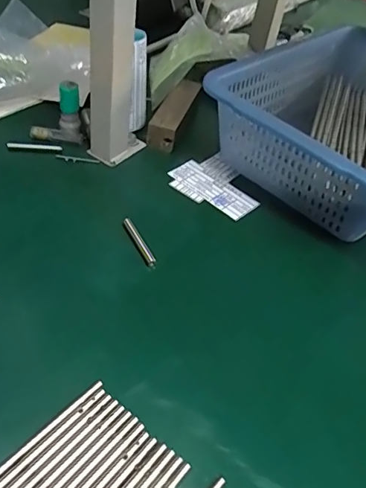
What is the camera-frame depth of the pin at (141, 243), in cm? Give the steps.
Edge pixels: (124, 218), (154, 267)
Real size across the line of sight ≈ 5.1 cm
Size in pixels = √((154 − 124)² + (267 − 218)²) = 57 px
Focal length ≈ 480 px
Depth = focal length × real size ÷ size in pixels = 480 × 5.1 ÷ 57 = 42.9 cm
